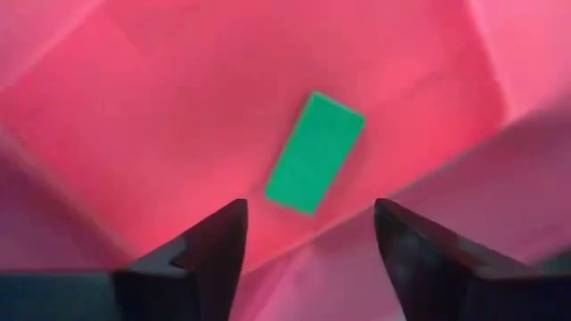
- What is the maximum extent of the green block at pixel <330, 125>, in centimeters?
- 6.4 centimeters
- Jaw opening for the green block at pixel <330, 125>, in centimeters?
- 3.2 centimeters
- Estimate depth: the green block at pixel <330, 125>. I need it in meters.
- 0.150 meters
